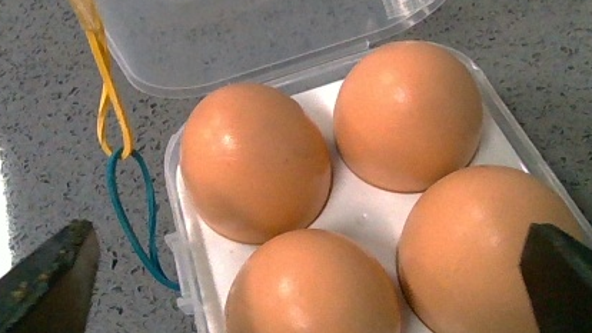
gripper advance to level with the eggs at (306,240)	2 centimetres
